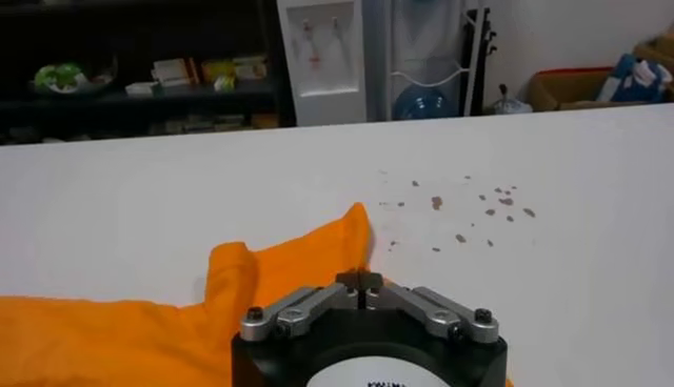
Along the viewing direction, how far away is the T-shirt at x=159, y=326 (cm)? A rough figure will do. 21 cm
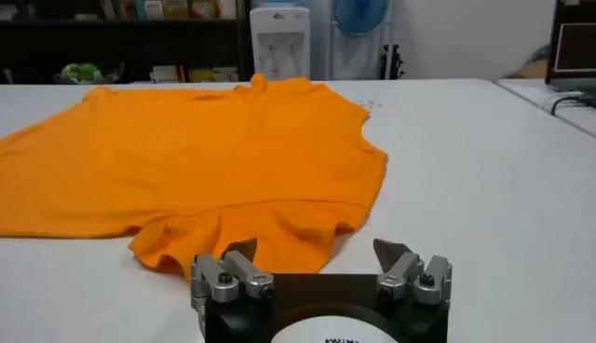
Along the viewing direction, how far away is point x=87, y=219 (cm)? A rough figure will do. 29 cm
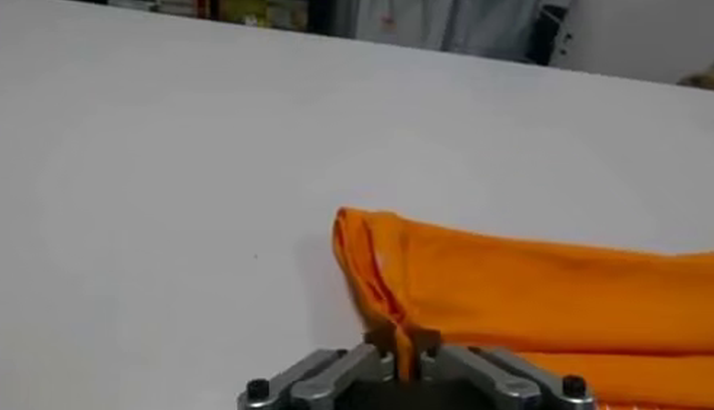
Along the viewing direction, how far away is the orange T-shirt at x=591, y=300 (cm)? A rough figure will do. 26 cm
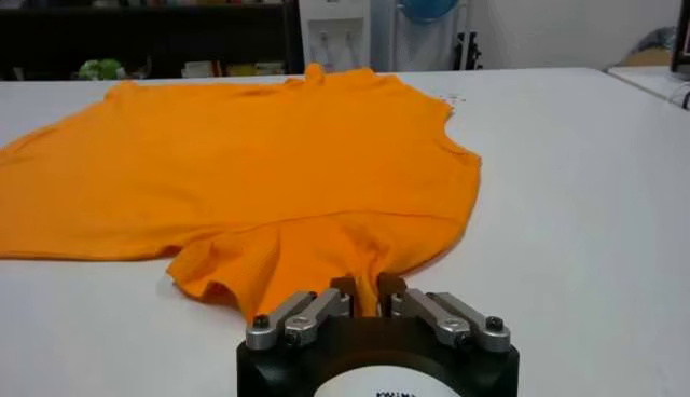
Along the viewing direction, how far away is the orange cloth at x=268, y=162 (cm)? A rough figure will do. 37 cm
